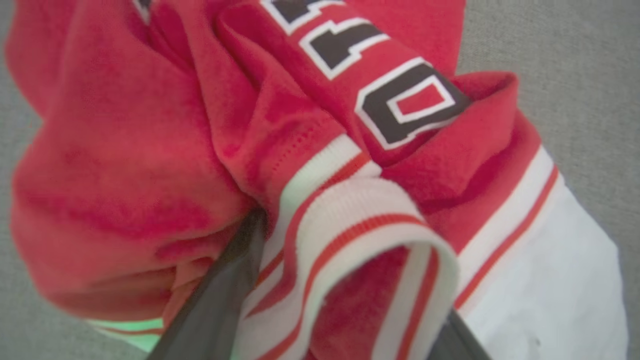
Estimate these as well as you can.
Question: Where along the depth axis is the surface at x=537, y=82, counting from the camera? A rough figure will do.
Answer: I'd say 13 cm.

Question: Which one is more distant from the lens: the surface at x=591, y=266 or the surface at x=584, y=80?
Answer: The surface at x=584, y=80 lies farther out.

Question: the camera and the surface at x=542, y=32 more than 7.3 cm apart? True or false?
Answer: true

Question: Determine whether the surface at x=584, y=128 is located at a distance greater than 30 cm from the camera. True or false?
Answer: false

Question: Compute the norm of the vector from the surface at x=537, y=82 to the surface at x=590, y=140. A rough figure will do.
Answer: My estimate is 4 cm.

